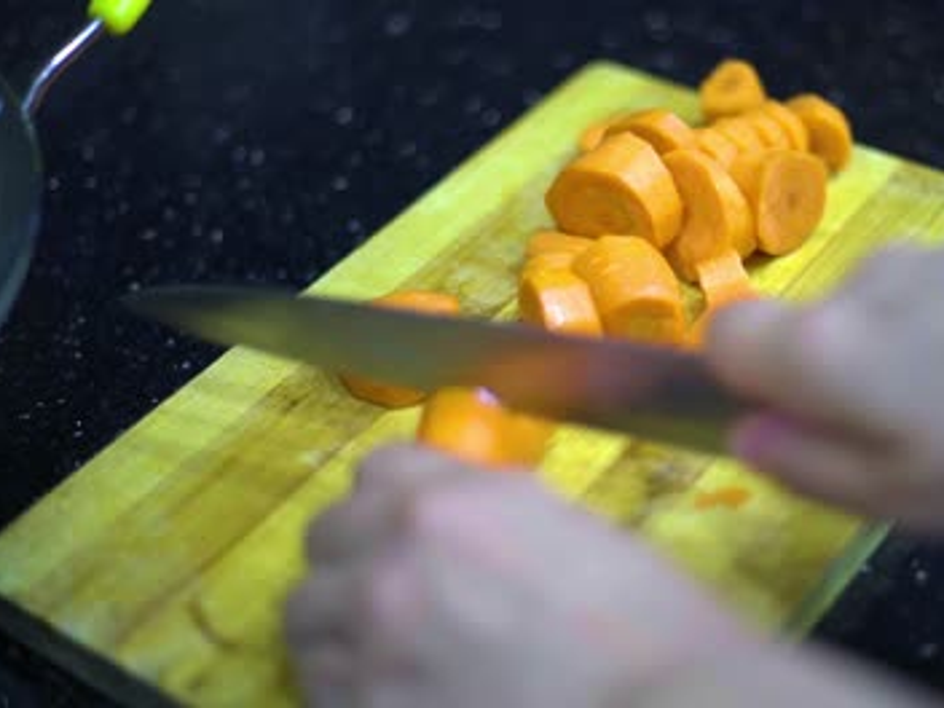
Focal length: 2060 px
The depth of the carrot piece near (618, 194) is 26 inches.
